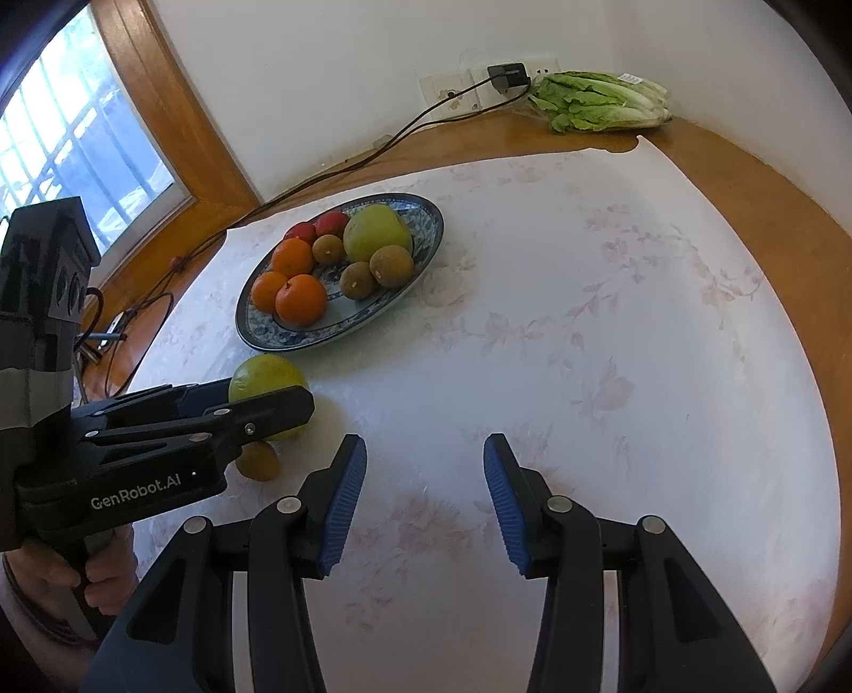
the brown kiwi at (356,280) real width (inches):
1
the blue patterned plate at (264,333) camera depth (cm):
22
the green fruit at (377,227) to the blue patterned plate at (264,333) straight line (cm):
11
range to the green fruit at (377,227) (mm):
194
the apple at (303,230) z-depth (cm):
25
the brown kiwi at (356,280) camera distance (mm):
198
